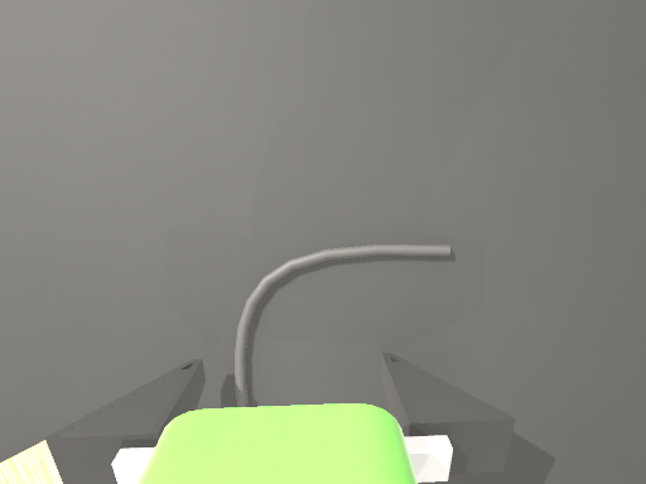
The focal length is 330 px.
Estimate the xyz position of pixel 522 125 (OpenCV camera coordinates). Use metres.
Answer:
(0.095, -0.055, 0.158)

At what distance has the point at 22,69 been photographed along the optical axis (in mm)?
162

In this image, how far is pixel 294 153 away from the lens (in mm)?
160

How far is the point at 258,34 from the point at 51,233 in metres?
0.140

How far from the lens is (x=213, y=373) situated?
0.161 meters

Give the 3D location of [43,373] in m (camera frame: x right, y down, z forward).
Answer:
(-0.137, 0.065, 0.162)

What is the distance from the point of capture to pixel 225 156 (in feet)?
0.525

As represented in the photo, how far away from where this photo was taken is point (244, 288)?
0.160 metres

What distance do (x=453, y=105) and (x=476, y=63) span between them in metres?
0.022

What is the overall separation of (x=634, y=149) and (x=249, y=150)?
183 millimetres

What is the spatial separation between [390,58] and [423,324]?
0.128 m

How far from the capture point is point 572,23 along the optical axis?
0.157m

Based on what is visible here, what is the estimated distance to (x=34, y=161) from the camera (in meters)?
0.162

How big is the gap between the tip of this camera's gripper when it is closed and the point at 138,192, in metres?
0.112

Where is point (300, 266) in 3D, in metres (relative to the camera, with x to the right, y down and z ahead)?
(-0.010, 0.012, 0.155)

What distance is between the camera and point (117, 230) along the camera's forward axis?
161mm

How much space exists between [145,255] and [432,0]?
0.604 ft

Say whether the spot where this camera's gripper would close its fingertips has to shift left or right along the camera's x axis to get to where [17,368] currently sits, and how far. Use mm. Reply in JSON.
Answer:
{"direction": "left", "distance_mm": 137}

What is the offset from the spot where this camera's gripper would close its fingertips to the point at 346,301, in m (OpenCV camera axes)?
(0.025, -0.028, 0.010)

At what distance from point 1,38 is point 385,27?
18.7 cm

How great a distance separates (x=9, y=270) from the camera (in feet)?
0.533
